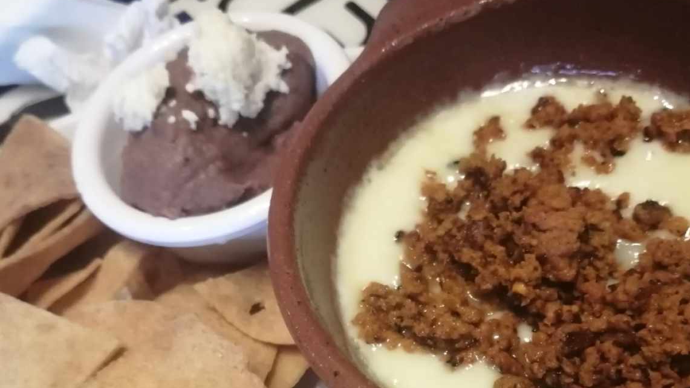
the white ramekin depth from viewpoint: 0.32 metres
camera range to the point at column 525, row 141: 0.28 metres
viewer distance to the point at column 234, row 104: 0.30 metres
